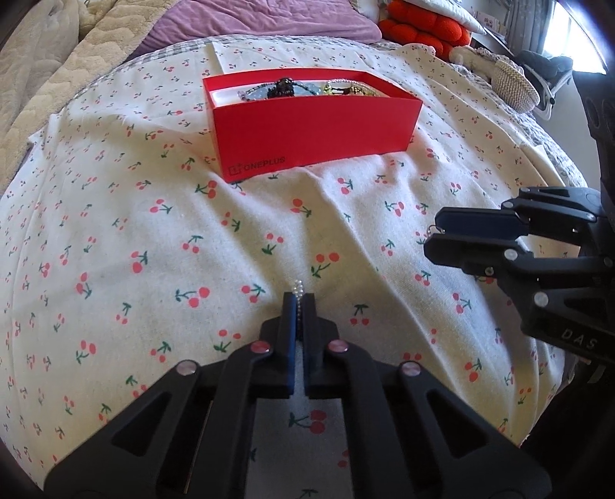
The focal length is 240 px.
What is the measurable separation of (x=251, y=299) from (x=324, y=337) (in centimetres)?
4.5

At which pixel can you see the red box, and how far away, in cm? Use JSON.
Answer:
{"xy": [315, 134], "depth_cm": 15.7}

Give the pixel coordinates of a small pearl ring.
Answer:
(298,288)

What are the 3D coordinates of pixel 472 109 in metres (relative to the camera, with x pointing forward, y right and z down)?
(0.270, 0.298, -0.226)

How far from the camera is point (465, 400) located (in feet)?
0.273

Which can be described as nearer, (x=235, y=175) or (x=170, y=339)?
(x=170, y=339)

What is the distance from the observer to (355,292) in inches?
4.79

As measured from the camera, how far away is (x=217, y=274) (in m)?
0.119

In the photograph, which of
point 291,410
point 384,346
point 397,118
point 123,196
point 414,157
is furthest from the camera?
point 414,157

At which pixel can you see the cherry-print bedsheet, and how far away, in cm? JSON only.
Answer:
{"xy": [115, 238], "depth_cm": 12.2}

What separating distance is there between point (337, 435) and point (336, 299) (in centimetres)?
7.0

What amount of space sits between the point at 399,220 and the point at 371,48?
1.847ft

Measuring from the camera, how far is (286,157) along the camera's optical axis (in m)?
0.162

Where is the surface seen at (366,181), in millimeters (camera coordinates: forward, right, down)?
(171, 53, -46)

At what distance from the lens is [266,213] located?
0.147 metres

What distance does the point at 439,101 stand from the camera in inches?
12.89

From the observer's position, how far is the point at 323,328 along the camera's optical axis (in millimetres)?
92

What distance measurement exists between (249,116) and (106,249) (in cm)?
12.5

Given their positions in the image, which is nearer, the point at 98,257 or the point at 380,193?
the point at 98,257

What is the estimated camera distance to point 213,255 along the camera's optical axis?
0.409 ft
